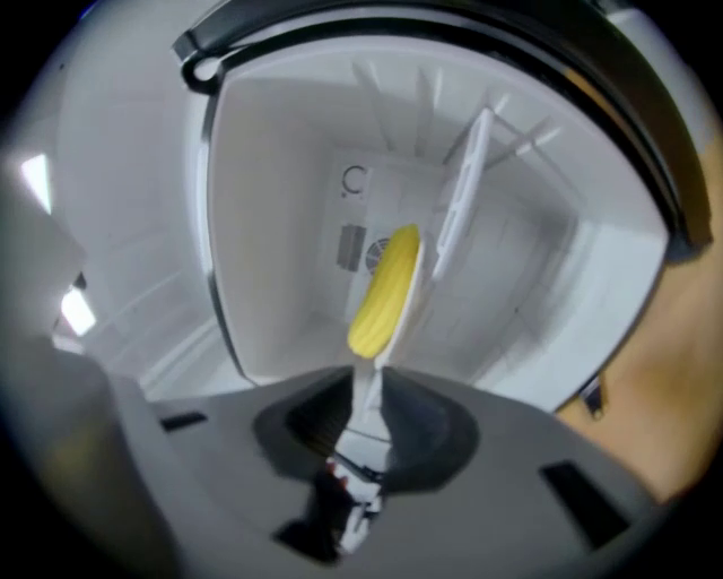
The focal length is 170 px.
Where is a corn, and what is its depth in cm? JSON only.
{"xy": [384, 293], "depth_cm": 15.9}
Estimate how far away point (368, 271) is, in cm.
32.8
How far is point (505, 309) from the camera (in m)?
0.268
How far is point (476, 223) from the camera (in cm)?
23.8
